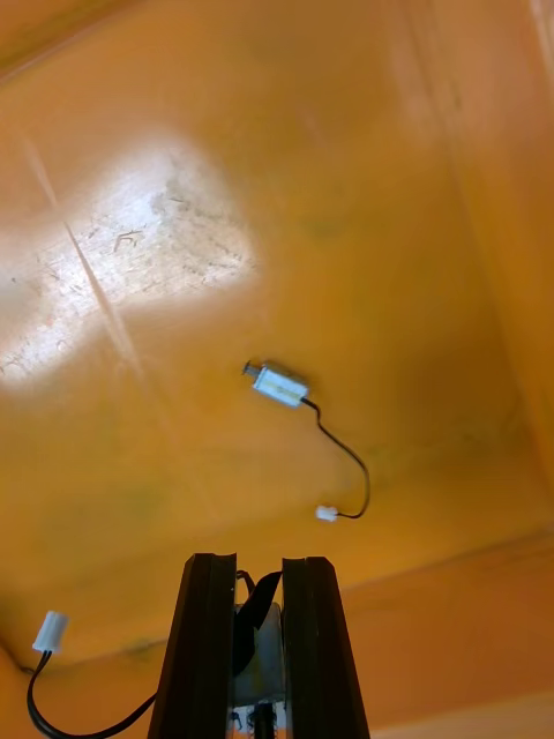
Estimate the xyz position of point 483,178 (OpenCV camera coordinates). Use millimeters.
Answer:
(82, -68, 169)

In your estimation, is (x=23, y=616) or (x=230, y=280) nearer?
(x=230, y=280)

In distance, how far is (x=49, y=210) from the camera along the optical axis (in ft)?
0.606

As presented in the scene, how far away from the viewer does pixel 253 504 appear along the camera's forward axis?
217mm

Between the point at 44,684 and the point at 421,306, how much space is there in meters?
0.290

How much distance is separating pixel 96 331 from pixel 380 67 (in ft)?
0.501

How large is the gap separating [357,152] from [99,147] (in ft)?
0.328

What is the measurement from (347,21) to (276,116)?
3.9 cm

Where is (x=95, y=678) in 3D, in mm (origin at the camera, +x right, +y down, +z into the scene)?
(-94, 177, 247)

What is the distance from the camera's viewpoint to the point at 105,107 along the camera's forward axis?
17.2 centimetres

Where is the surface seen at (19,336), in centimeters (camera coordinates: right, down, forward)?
(-11.0, -1.0, 20.1)

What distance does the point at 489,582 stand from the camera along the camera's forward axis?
0.662 feet

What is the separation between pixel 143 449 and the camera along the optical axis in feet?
0.699

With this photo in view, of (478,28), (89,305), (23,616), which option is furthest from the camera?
(23,616)

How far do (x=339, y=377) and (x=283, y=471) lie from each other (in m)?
0.053

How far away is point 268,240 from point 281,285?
19 mm

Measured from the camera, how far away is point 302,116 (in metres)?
0.168

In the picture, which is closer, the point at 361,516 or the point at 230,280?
the point at 230,280

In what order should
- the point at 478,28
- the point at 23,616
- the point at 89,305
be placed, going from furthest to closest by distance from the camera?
1. the point at 23,616
2. the point at 89,305
3. the point at 478,28

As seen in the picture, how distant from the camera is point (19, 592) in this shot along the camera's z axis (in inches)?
9.58

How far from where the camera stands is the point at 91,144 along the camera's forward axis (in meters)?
0.177

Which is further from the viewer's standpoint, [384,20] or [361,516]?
[361,516]

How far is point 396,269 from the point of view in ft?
0.595
